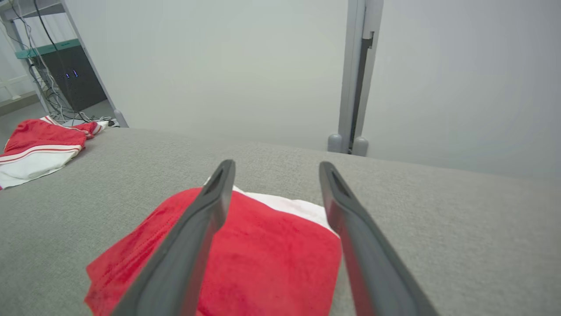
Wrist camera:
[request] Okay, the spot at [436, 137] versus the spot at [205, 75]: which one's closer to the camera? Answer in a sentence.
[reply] Of the spot at [436, 137] and the spot at [205, 75], the one in front from the camera's view is the spot at [436, 137].
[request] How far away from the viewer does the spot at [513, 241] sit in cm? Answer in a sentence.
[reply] From the viewpoint of this photo, the spot at [513, 241] is 19.2 cm away.
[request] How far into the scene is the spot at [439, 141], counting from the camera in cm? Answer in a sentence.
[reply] The range from the camera to the spot at [439, 141] is 52.4 cm.
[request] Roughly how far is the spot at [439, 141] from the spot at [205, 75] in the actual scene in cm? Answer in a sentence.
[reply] The direct distance between the spot at [439, 141] and the spot at [205, 75] works out to 69.1 cm.
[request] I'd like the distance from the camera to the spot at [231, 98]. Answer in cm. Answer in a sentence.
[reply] The range from the camera to the spot at [231, 98] is 68.7 cm.
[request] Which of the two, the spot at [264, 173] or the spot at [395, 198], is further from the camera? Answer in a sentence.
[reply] Comparing the spot at [264, 173] with the spot at [395, 198], the object at greater depth is the spot at [264, 173].
